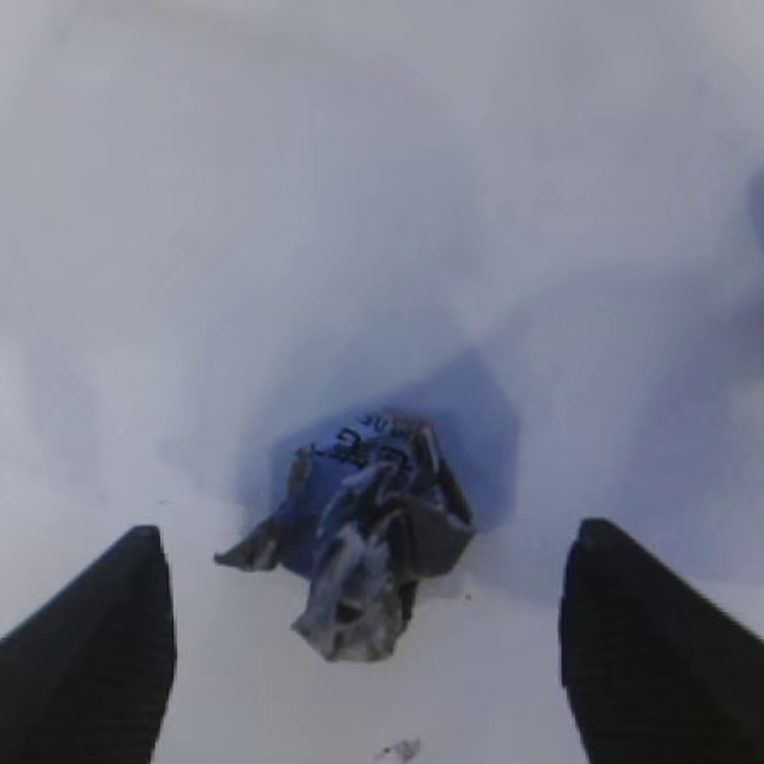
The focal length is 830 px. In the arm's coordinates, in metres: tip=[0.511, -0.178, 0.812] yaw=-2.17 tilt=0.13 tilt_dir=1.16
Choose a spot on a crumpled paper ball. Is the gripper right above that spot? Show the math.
Crumpled paper ball: at (363, 532)
Going straight down, the gripper lands at: (361, 546)
Offset right in the image ≈ 0.000 m
Offset up in the image ≈ 0.006 m
Image right, in the arm's axes = (cos(yaw), sin(yaw)) = (cos(-2.17), sin(-2.17)) = (-0.564, -0.826)
Image up, in the arm's axes = (-sin(yaw), cos(yaw)) = (0.826, -0.564)
Move = offset right × image right + offset up × image up = 0.000 × (-0.564, -0.826) + 0.006 × (0.826, -0.564) = (0.005, -0.003) m
Target = tip + move = (0.511, -0.178) + (0.005, -0.003) = (0.516, -0.181) m
Length of the move = √(0.005² + (-0.003)²) = 0.006 m
Lined up (within 0.02 m)? 0.006 < 0.02, so yes
